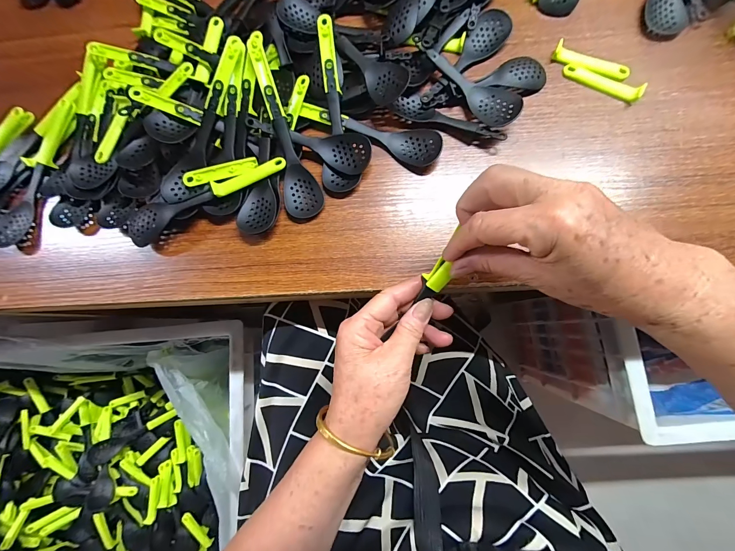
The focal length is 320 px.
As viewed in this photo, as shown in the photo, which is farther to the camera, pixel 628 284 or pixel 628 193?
pixel 628 193

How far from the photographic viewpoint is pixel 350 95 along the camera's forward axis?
1.109 feet

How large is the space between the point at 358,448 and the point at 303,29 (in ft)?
1.407

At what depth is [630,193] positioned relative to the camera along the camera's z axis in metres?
0.304

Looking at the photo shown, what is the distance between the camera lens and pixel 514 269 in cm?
22.4

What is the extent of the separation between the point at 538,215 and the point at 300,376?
294mm

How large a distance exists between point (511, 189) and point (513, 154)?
5.96 inches

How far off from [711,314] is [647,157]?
0.203 metres

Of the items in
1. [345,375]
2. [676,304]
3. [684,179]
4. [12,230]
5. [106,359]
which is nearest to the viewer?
[676,304]

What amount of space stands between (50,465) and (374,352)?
77.6 cm

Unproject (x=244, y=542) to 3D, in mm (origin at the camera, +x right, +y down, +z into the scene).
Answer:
(-97, 210, 252)

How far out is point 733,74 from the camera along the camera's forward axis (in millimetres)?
319

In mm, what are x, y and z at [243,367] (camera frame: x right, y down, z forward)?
(-204, 152, 526)

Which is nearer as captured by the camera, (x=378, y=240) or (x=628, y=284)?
(x=628, y=284)

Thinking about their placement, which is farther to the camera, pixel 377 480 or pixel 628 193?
pixel 377 480

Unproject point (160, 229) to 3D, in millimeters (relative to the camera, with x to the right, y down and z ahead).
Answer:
(-209, -47, 324)

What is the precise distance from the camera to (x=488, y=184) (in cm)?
21.0

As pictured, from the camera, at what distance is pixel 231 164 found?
0.334 meters

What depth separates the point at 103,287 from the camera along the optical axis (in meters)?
0.340

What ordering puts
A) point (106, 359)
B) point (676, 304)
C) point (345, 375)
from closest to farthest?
point (676, 304) → point (345, 375) → point (106, 359)

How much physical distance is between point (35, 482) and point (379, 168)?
90.7 cm

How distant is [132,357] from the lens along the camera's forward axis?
24.59 inches

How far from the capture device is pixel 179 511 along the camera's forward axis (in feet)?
1.995
